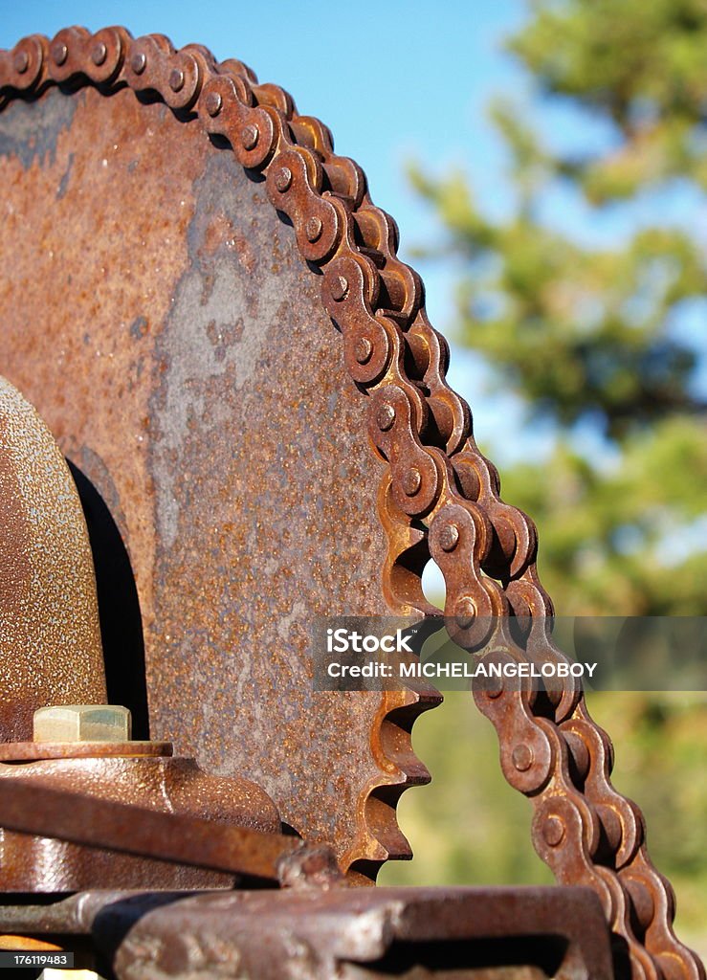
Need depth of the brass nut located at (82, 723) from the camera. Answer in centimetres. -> 53.4 cm
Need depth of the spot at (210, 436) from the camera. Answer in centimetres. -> 62.2 cm
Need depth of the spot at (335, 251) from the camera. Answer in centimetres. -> 58.3 cm
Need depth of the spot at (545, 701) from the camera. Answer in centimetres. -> 53.1 cm
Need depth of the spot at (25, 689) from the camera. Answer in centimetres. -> 56.4 cm
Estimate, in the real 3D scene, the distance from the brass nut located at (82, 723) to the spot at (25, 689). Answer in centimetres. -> 3.6 cm
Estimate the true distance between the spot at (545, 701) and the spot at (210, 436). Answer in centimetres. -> 15.1 cm
